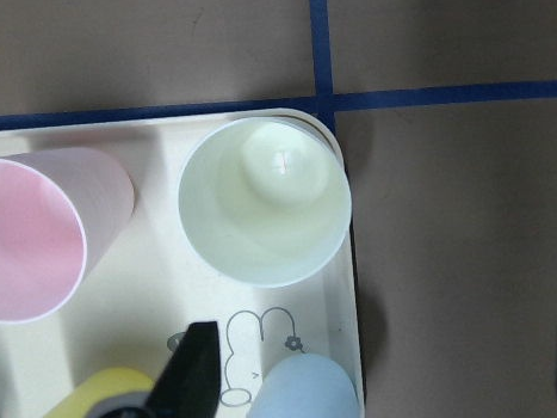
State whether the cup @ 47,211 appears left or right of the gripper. left
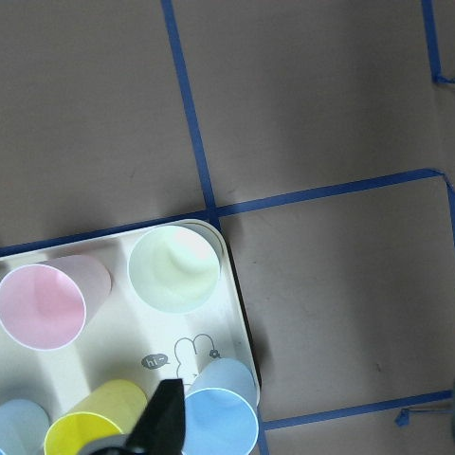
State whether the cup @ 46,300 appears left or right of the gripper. left
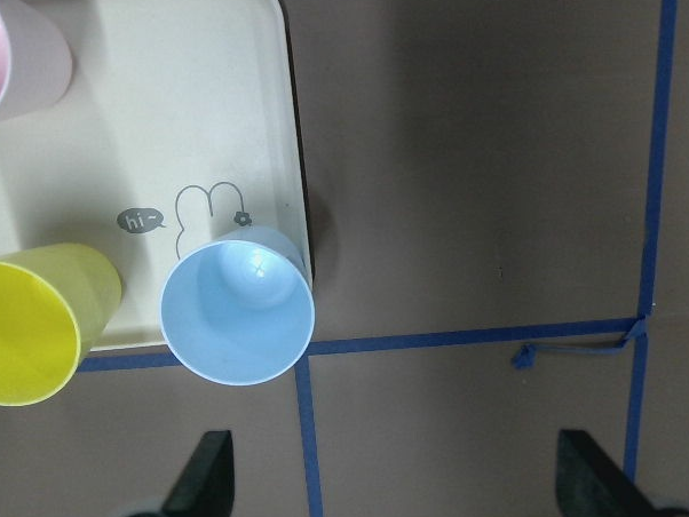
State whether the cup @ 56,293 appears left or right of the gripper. left
